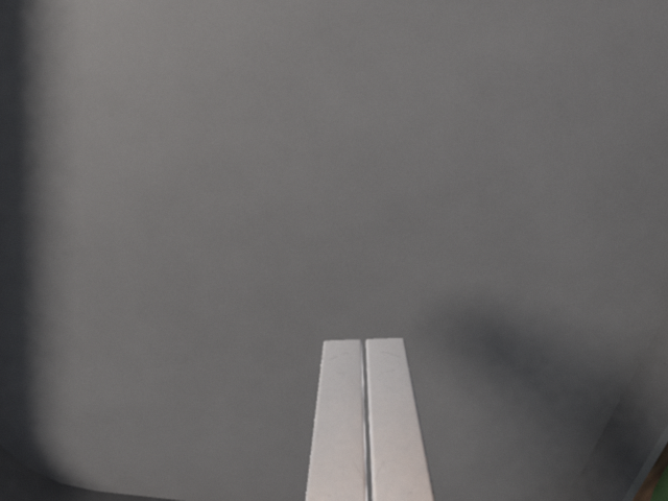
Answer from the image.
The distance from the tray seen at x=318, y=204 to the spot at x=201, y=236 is 4 centimetres.
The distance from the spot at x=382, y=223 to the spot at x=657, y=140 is 9 centimetres.
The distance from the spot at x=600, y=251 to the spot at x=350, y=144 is 9 centimetres.
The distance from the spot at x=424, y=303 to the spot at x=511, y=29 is 9 centimetres.
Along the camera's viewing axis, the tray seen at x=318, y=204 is 17 centimetres out.
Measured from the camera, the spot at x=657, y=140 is 17 centimetres away.
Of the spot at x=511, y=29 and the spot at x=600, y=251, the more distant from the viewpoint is the spot at x=600, y=251.
